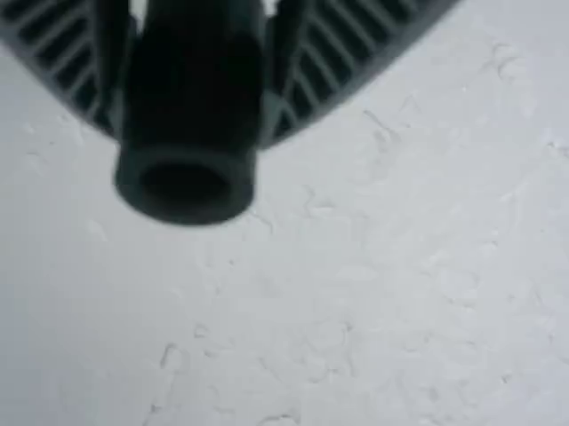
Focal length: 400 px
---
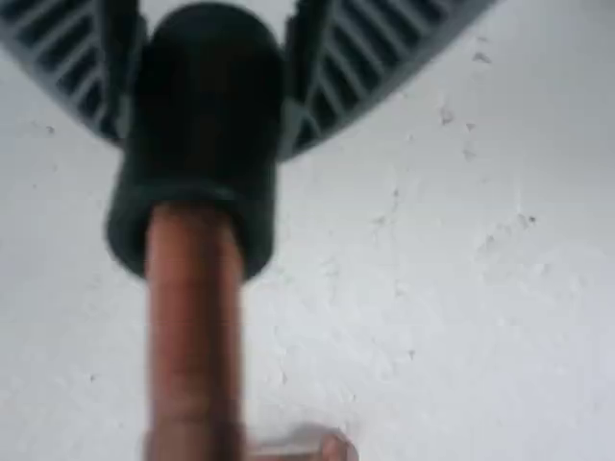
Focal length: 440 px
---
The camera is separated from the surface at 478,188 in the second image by 246 millimeters.
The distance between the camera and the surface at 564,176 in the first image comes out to 184 millimeters.
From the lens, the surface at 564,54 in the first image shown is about 184 millimeters away.
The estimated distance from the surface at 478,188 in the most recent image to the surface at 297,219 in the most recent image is 106 millimeters.
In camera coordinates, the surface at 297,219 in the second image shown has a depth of 270 millimeters.
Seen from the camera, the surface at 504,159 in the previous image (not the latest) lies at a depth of 191 millimeters.
